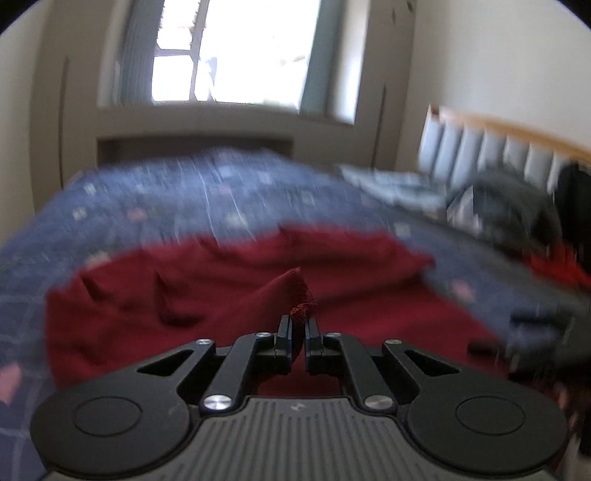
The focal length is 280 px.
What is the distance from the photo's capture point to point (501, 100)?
1204 mm

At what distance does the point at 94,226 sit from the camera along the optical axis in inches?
14.27

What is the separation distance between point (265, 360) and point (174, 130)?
1.763 metres

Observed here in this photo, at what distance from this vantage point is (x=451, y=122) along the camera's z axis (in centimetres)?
145.0

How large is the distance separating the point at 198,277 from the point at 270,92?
232.2 centimetres

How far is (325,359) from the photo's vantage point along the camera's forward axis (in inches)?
3.88

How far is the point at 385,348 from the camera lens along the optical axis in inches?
3.54

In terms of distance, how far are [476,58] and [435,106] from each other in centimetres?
55.1

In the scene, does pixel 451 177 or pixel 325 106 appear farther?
pixel 325 106

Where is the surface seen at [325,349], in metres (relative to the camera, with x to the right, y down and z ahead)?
(0.011, 0.037, 0.103)

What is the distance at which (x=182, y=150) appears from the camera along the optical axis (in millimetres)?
1659

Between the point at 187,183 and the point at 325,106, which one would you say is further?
the point at 325,106

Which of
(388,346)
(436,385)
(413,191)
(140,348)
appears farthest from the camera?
(413,191)

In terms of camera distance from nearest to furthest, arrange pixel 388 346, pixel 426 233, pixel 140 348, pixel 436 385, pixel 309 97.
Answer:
pixel 436 385 → pixel 388 346 → pixel 140 348 → pixel 426 233 → pixel 309 97

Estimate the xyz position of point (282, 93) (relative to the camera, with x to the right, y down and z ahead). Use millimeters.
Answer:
(-137, -1425, 2105)

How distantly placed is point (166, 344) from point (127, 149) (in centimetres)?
185.6

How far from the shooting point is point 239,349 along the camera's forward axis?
0.088m

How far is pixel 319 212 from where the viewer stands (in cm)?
51.4

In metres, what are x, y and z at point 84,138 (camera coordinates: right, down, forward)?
(-1.309, -0.717, 1.175)

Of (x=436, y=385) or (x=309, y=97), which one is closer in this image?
(x=436, y=385)

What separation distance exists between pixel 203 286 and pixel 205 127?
1.627m

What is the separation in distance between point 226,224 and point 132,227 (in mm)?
157

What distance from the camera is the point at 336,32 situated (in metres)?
1.874
